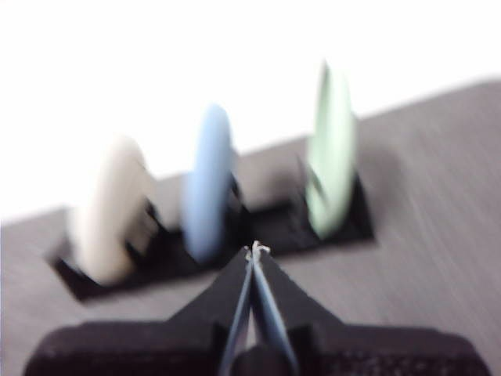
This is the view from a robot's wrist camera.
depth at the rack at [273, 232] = 48.3 cm.
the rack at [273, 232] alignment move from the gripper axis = Right by 2.4 cm; down by 16.1 cm.
